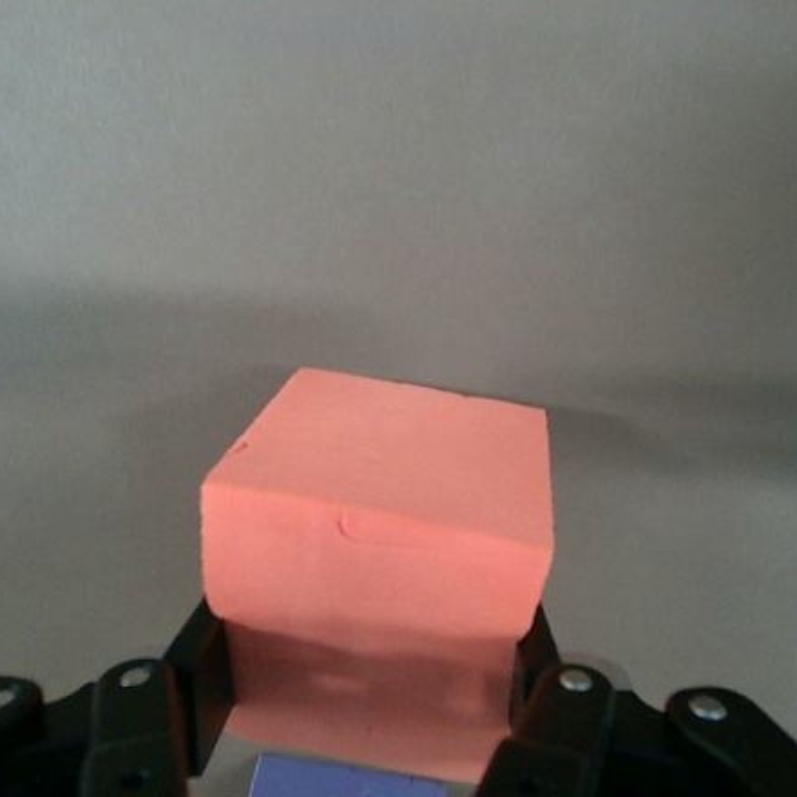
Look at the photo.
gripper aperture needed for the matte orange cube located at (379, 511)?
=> 2.2 in
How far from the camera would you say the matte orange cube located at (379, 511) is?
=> 4.4 in
